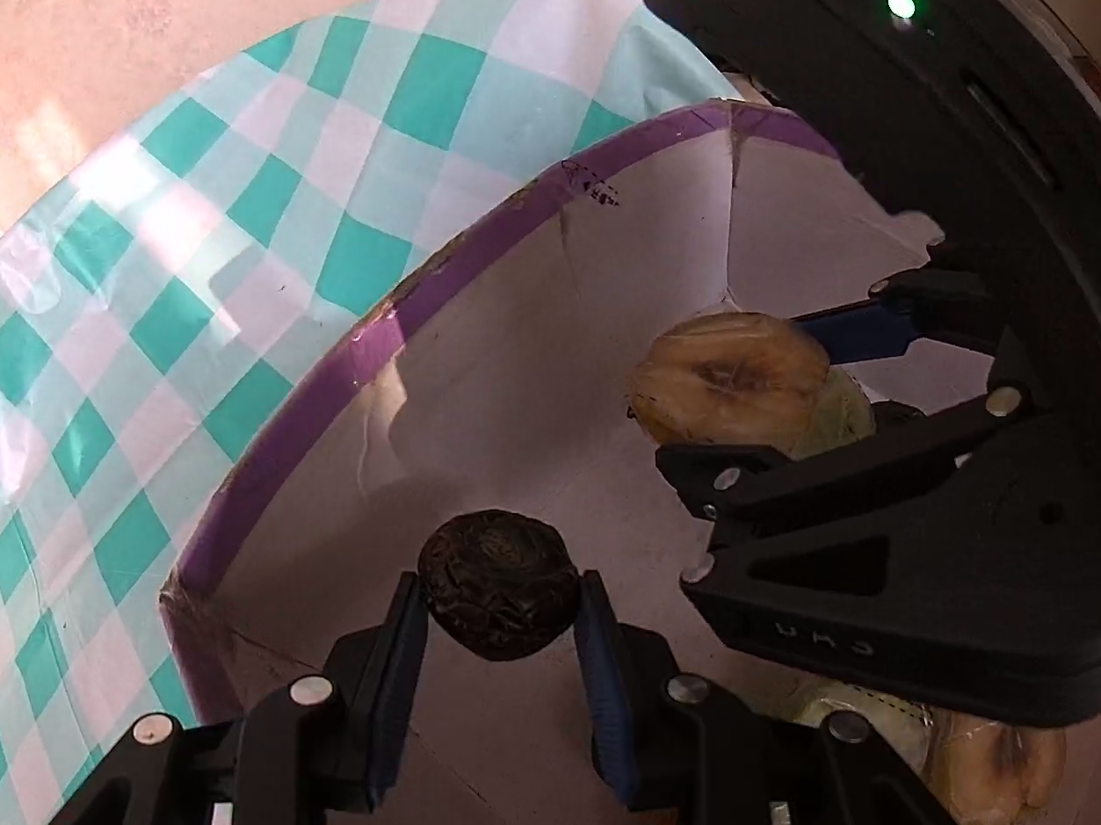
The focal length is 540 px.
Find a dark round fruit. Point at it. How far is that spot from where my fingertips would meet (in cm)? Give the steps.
Where the fingertips would meet: at (501, 596), depth ≈ 13.1 cm
Dark round fruit: at (497, 574), depth ≈ 10.8 cm
Forward = object depth − fingertip depth = 10.8 − 13.1 = -2.3 cm
Right of the fingertips ≈ -0.1 cm
Down from the fingertips ≈ -1.1 cm
Total distance = √(forward² + right² + down²) = √((-2.3)² + (-0.1)² + (-1.1)²) = 2.6 cm
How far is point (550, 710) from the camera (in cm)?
17.5
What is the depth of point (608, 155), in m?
0.15
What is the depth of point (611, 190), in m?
0.16
